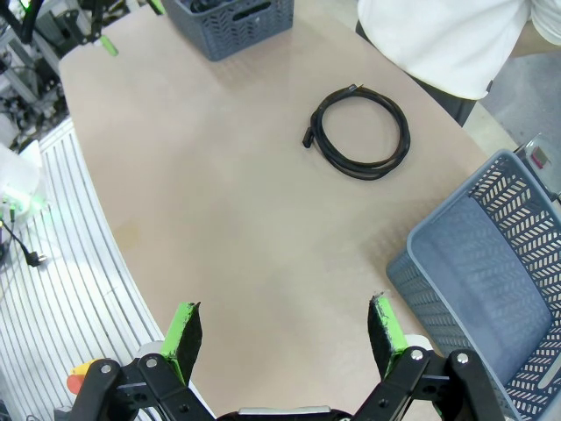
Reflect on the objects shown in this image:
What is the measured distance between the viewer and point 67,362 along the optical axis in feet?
1.68

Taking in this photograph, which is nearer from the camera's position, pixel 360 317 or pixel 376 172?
pixel 360 317

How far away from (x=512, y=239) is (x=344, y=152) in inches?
12.19

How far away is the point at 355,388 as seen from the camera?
0.37 meters

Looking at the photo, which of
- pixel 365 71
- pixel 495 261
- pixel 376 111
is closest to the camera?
pixel 495 261

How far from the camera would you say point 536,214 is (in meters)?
0.34

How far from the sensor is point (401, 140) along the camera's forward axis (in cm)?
47.7

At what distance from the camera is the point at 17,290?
56.9 cm

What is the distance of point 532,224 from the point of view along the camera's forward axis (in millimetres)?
351

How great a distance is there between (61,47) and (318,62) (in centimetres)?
156.8

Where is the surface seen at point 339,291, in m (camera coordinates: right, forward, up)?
(0.079, 0.415, -0.101)

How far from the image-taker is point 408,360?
0.09 metres

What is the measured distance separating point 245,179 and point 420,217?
270 mm

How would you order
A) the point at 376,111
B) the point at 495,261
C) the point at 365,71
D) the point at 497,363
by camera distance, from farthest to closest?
the point at 365,71, the point at 376,111, the point at 495,261, the point at 497,363

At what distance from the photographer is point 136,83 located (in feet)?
1.85

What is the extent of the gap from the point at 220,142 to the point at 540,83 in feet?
4.62

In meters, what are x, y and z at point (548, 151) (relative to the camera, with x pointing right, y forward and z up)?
(1.146, 0.991, 0.282)

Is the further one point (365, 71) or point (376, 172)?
point (365, 71)

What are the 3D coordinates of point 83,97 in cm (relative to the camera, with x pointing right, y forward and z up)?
(-43.1, 56.5, 26.0)

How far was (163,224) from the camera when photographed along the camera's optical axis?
0.46 m

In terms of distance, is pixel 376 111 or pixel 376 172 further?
pixel 376 111

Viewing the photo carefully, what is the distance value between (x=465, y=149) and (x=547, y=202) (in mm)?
198

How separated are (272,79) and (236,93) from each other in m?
0.07
